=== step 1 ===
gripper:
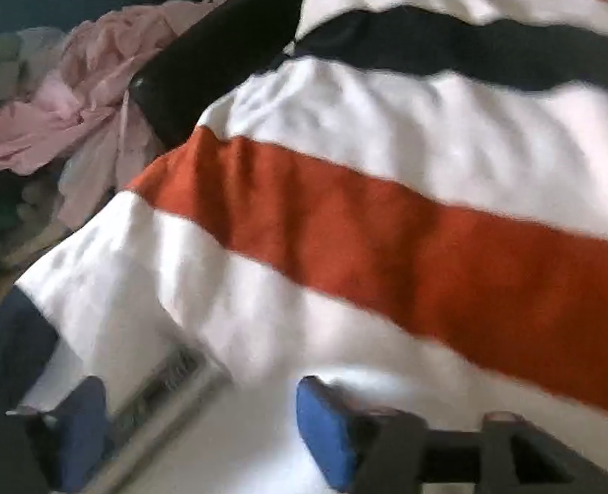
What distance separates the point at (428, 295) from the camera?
25 cm
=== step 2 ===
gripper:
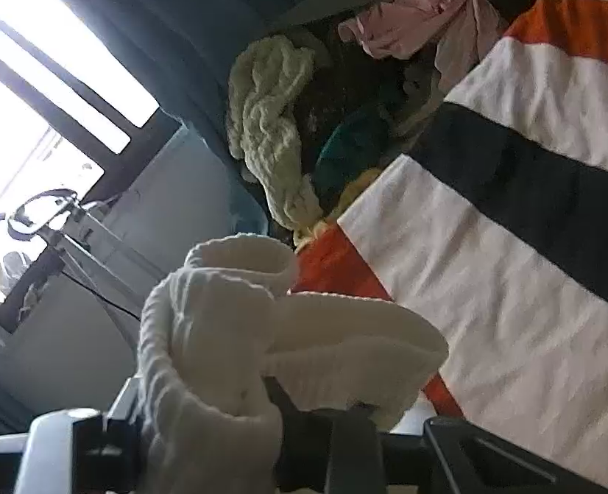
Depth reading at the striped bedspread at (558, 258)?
37 cm
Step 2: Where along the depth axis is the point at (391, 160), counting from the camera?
119 cm
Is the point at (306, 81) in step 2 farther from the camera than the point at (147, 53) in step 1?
Yep
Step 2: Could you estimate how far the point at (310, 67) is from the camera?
134 cm
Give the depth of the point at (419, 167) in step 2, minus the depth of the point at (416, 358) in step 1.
37 cm
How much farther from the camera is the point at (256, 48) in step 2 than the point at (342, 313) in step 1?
120 cm
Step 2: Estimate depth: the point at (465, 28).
111 cm
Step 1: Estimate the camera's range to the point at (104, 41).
103 cm
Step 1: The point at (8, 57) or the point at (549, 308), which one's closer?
The point at (549, 308)
